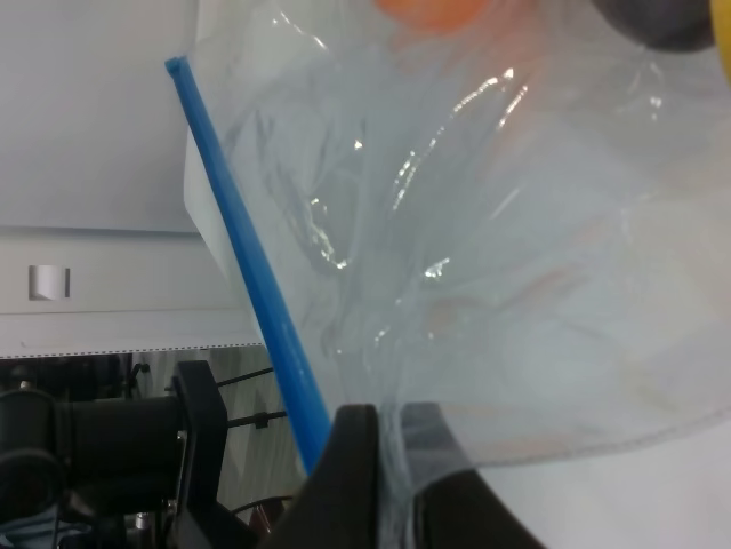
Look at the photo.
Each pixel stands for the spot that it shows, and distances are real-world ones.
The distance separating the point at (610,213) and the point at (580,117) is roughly 5 cm.
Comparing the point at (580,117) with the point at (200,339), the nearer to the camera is the point at (580,117).
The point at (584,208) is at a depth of 31 cm.
